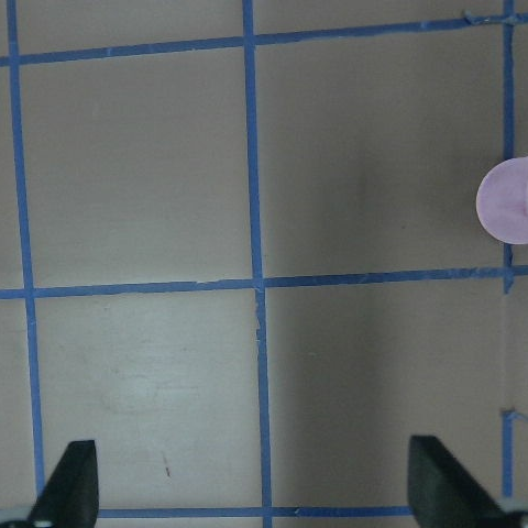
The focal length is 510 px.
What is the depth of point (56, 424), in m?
0.544
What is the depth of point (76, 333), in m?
0.536
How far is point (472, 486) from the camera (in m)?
0.116
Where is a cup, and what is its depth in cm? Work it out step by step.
Position in the image: (509, 209)
Opposite edges: (517, 158), (517, 244)
Size in pixels = 244 − 158 = 86 px
True size ≈ 7.5 cm
Depth = focal length × true size / size in pixels = 510 × 7.5 / 86 = 44.5 cm
